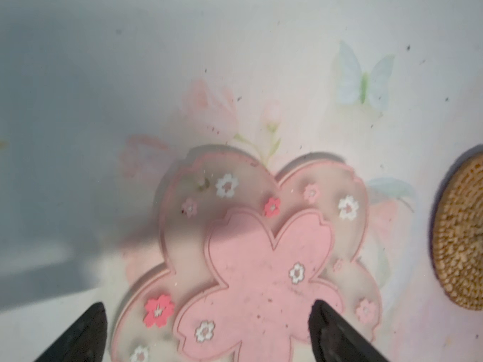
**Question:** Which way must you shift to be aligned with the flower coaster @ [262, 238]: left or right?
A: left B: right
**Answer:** B

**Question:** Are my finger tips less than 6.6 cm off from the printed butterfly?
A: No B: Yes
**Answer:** A

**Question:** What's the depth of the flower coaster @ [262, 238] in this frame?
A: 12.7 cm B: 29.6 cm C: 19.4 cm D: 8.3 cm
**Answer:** A

